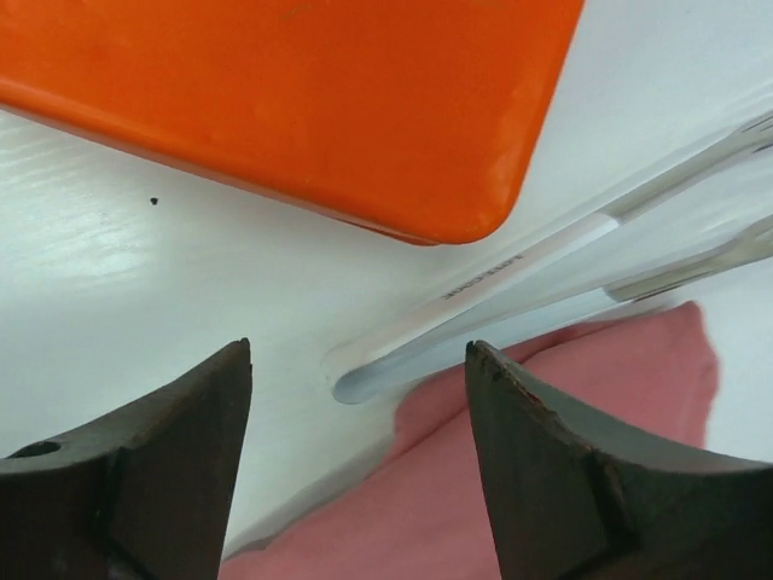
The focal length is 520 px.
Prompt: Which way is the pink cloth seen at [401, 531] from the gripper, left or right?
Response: right

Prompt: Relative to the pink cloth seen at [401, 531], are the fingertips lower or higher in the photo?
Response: higher

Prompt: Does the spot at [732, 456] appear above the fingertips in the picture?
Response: no

